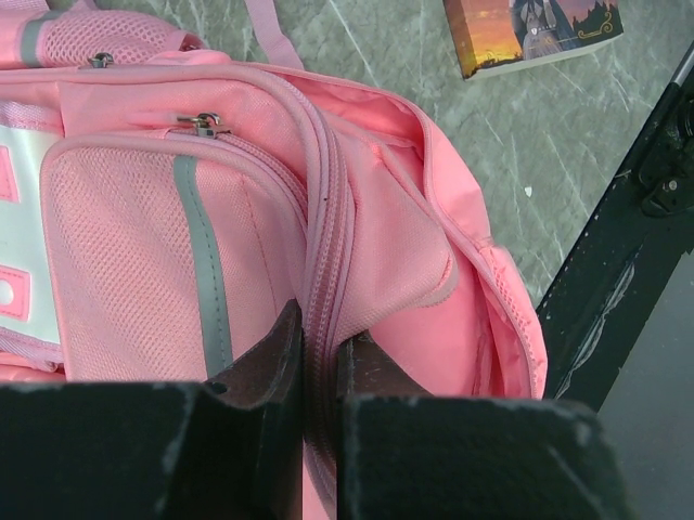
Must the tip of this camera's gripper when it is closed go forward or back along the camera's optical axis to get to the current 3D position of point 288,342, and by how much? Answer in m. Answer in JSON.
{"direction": "back", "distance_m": 0.046}

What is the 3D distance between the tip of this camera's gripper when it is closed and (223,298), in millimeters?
40

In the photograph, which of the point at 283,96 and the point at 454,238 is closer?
the point at 283,96

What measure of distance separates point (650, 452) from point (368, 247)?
49.3cm

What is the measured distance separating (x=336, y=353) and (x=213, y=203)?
0.272 ft

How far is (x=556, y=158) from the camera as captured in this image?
40.4 centimetres

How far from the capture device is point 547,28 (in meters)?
0.36

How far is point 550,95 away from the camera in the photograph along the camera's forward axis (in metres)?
0.40

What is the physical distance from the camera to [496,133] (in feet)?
1.27

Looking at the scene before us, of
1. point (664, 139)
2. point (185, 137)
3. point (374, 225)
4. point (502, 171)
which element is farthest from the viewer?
point (664, 139)

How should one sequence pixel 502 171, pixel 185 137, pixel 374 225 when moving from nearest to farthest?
pixel 374 225 < pixel 185 137 < pixel 502 171

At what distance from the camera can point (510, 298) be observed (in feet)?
0.95

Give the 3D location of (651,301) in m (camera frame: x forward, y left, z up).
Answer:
(0.434, -0.316, -0.040)

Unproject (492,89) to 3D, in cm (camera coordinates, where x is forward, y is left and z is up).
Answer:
(38.4, -13.4, 15.8)

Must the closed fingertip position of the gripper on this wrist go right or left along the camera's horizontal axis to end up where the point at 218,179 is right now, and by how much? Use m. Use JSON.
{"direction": "left", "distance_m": 0.040}

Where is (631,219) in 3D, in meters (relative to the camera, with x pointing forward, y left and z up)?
(0.426, -0.290, 0.044)

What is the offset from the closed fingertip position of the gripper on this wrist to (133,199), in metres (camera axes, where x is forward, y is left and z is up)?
(0.007, 0.073, 0.041)

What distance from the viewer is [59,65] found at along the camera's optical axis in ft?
0.68

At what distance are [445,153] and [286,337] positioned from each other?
0.744 ft

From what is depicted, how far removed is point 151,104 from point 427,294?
132mm

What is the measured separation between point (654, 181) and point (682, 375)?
0.21 m

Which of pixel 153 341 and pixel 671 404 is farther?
pixel 671 404

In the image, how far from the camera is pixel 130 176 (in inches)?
6.17

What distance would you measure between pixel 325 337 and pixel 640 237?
0.45 metres

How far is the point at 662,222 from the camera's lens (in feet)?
1.43

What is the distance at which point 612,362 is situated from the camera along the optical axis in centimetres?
42.3
